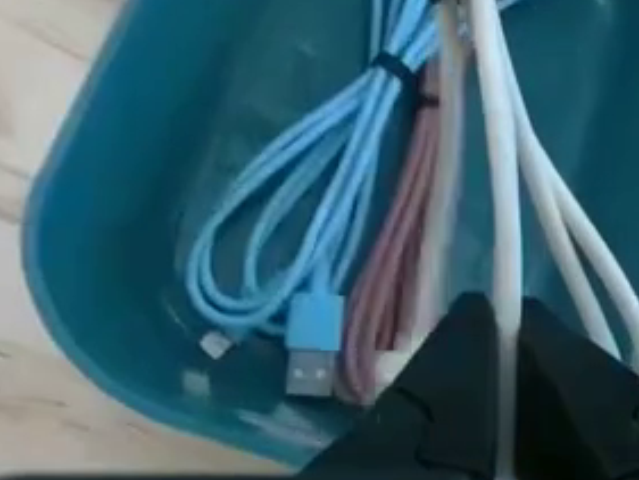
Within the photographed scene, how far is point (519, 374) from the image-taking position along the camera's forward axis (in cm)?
8.6

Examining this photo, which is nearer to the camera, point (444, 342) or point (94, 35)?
point (444, 342)

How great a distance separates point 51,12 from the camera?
9.00 inches

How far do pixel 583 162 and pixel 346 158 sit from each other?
0.083 metres

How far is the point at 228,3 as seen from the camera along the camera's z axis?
0.225 metres

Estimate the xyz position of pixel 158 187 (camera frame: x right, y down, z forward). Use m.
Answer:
(-0.044, -0.015, 0.215)

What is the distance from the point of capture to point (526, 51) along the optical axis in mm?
249

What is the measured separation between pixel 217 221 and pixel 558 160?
11.5 cm

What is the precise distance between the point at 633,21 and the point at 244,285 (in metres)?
0.160

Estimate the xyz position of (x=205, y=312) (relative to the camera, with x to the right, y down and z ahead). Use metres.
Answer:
(-0.030, 0.020, 0.213)

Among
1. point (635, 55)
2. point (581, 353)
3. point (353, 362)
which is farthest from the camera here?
point (635, 55)

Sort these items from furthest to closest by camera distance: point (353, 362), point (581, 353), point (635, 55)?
point (635, 55) → point (353, 362) → point (581, 353)

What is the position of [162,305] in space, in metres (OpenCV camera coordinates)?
(-0.043, 0.018, 0.218)

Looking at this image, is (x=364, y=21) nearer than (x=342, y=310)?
No

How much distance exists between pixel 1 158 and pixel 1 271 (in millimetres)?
32

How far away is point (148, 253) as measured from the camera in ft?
0.710

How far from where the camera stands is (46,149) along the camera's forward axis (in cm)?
22.3

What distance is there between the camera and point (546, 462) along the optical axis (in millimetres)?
77

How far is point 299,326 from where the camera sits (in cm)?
21.3

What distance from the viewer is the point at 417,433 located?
0.216 ft

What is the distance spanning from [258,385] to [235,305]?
0.024m

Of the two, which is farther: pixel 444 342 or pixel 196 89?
pixel 196 89

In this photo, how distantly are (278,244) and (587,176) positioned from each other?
104 mm
